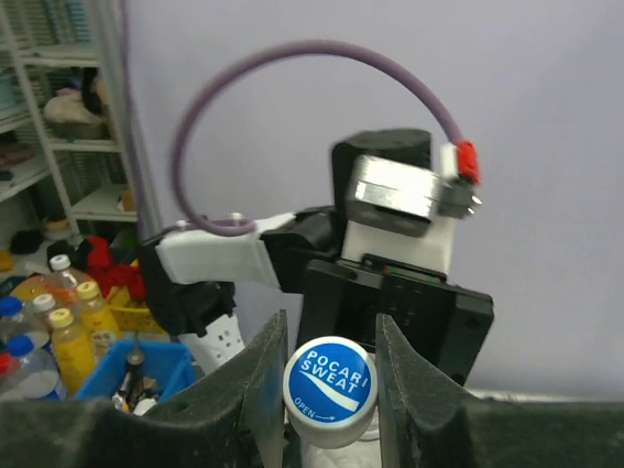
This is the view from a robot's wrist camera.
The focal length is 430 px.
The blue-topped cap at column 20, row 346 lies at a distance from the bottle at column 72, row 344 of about nine centimetres.
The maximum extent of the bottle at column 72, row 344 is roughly thirteen centimetres.
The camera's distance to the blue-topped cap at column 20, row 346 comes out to sixty-four centimetres.
